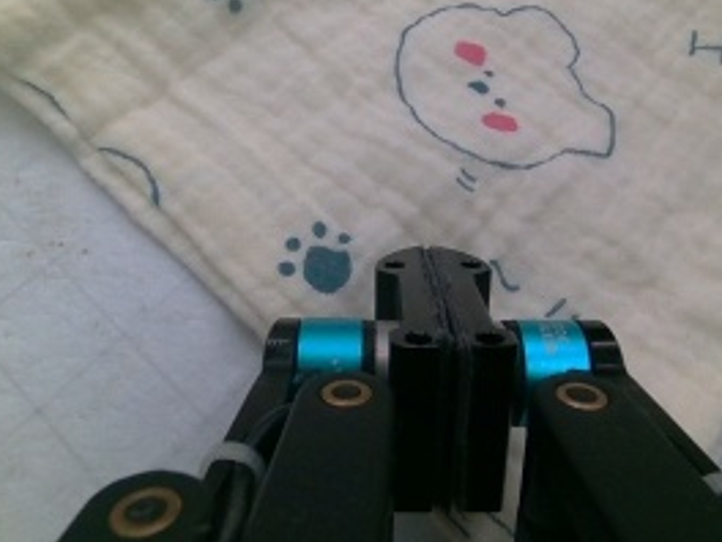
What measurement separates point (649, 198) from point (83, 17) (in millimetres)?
144

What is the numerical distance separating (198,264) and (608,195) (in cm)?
8.9

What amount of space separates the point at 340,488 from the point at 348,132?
0.311ft

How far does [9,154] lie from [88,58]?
0.031 m

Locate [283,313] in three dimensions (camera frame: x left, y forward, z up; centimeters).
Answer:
(1.5, 11.5, -0.8)

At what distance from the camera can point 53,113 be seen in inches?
5.39

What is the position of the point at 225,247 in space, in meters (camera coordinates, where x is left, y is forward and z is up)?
(0.028, 0.122, 0.005)

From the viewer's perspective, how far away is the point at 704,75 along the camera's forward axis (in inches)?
5.69

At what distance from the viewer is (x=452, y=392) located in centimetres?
8.0

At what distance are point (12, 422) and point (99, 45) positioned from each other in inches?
3.62

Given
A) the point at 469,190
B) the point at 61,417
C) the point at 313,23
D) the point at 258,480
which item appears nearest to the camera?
the point at 258,480

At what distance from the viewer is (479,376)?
7.6 centimetres

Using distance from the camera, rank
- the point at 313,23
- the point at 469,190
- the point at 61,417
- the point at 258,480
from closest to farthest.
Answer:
the point at 258,480, the point at 61,417, the point at 469,190, the point at 313,23

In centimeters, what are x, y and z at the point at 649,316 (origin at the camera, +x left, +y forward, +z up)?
(-5.7, 11.7, -0.9)

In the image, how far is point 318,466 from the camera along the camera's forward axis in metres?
0.059

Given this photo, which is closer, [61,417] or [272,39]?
[61,417]

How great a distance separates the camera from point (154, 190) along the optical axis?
0.420ft

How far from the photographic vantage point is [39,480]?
102 millimetres

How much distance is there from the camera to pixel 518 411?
0.079 metres

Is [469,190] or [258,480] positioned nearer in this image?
[258,480]

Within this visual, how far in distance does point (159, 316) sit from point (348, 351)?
0.050m

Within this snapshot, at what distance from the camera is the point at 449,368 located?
0.262 ft

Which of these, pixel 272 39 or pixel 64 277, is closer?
pixel 64 277
